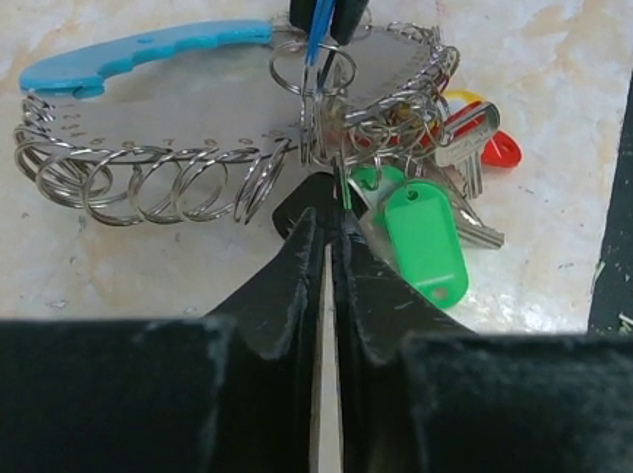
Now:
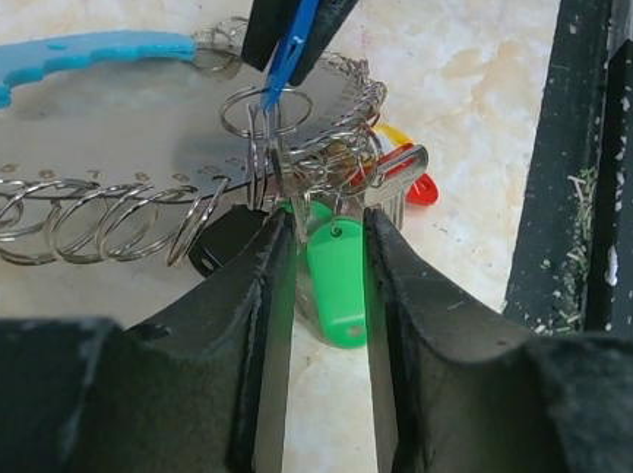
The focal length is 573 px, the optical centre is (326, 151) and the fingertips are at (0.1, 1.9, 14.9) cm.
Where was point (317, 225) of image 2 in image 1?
[393, 189]
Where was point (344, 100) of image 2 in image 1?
[413, 65]
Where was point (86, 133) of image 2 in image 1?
[164, 109]
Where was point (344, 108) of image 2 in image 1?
[412, 73]
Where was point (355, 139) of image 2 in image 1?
[416, 98]
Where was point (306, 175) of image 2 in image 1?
[373, 139]
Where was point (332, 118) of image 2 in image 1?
[399, 83]
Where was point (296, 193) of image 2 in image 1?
[367, 157]
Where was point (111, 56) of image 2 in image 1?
[194, 45]
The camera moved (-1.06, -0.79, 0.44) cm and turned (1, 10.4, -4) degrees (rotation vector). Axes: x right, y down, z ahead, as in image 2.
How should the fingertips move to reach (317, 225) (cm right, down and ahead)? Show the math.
Same point in image 1: (393, 189)
Lens distortion: small
Without the rotation = (393, 189) rotated by (-1, -10.4, 4) degrees = (286, 200)
Disparity in x = 286 − 317 = -31 px
Pixels from centre = 286 − 326 = -40 px
Depth = (focal length × move right − pixels from centre × move ahead) ÷ disparity = (573 × (-1.06) − (-40) × 0.44) ÷ (-31) = (-607.38 − (-17.6)) ÷ (-31) = -589.78 ÷ (-31) = 19.0 cm
Right of the camera = (x − centre x) × depth ÷ focal length = (317 − 326) × 19.0 ÷ 573 = -0.3 cm
Down from the camera = (y − centre y) × depth ÷ focal length = (225 − 151) × 19.0 ÷ 573 = 2.5 cm
From the fingertips = (right, down, depth) − fingertips = (-0.3, 2.5, 19.0) − (0.1, 1.9, 14.9) = (-0.4, 0.6, 4.1) cm
Between the fingers? no
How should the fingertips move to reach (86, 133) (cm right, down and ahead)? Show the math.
Same point in image 1: (164, 109)
Lens distortion: small
Without the rotation = (164, 109) rotated by (-1, -10.4, 4) degrees = (48, 101)
Disparity in x = 48 − 86 = -38 px
Pixels from centre = 48 − 326 = -278 px
Depth = (focal length × move right − pixels from centre × move ahead) ÷ disparity = (573 × (-1.06) − (-278) × 0.44) ÷ (-38) = (-607.38 − (-122.32)) ÷ (-38) = -485.06 ÷ (-38) = 12.8 cm
Right of the camera = (x − centre x) × depth ÷ focal length = (86 − 326) × 12.8 ÷ 573 = -5.4 cm
Down from the camera = (y − centre y) × depth ÷ focal length = (133 − 151) × 12.8 ÷ 573 = -0.4 cm
From the fingertips = (right, down, depth) − fingertips = (-5.4, -0.4, 12.8) − (0.1, 1.9, 14.9) = (-5.5, -2.3, -2.1) cm
Between the fingers? no
